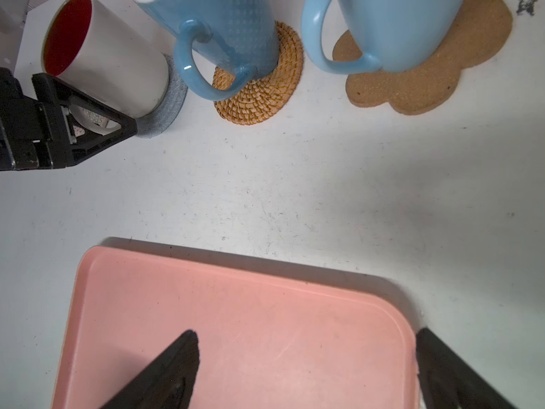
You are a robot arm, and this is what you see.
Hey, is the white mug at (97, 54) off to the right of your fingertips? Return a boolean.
false
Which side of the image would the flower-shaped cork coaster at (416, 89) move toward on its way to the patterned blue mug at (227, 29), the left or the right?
left
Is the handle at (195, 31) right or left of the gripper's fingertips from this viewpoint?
left
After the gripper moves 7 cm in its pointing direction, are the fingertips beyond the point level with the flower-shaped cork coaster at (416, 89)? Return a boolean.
false
